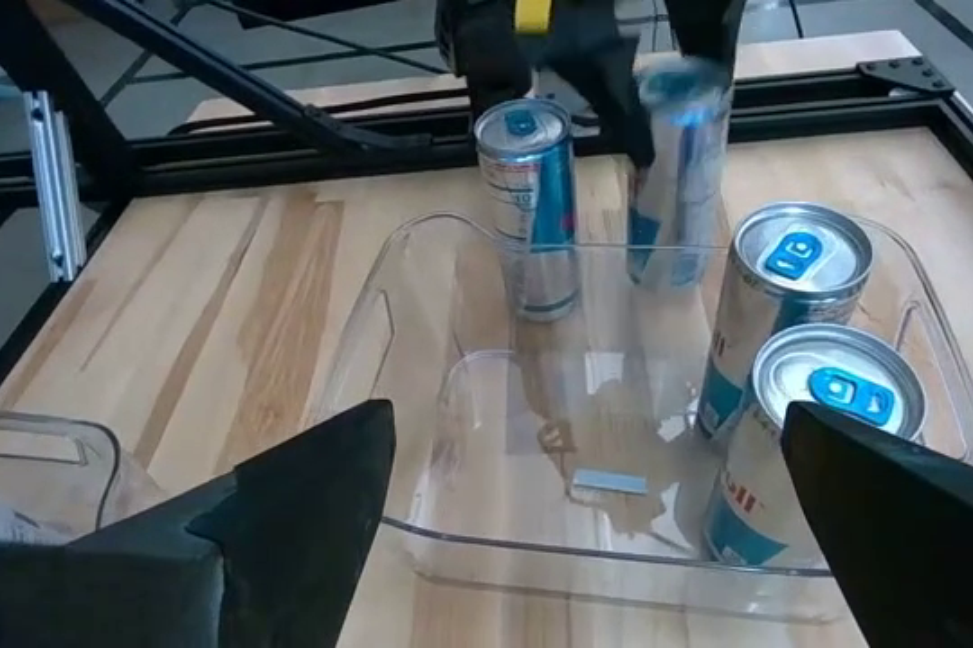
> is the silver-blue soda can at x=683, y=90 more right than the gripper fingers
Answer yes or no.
yes
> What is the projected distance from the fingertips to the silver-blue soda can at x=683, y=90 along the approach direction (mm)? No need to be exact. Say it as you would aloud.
two hundred twenty-seven millimetres
